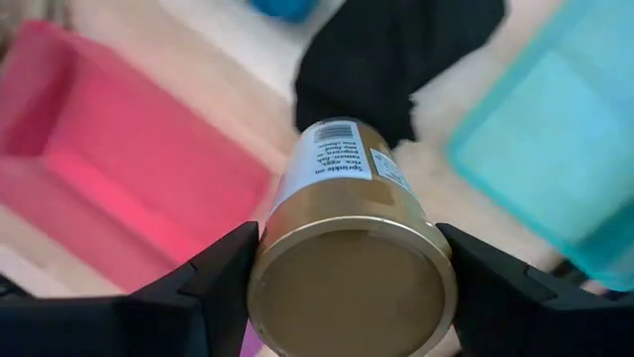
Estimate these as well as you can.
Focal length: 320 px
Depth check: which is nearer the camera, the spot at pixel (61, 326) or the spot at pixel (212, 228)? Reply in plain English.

For the spot at pixel (61, 326) versus the spot at pixel (212, 228), closer to the camera is the spot at pixel (61, 326).

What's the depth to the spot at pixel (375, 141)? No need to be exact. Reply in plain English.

Measured from the camera, the spot at pixel (375, 141) is 142 mm away.

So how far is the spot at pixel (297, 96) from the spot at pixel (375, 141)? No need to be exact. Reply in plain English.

The distance separating the spot at pixel (297, 96) and the spot at pixel (375, 141) is roughly 171 mm.

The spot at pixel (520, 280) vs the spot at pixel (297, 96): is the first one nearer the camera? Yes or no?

Yes.

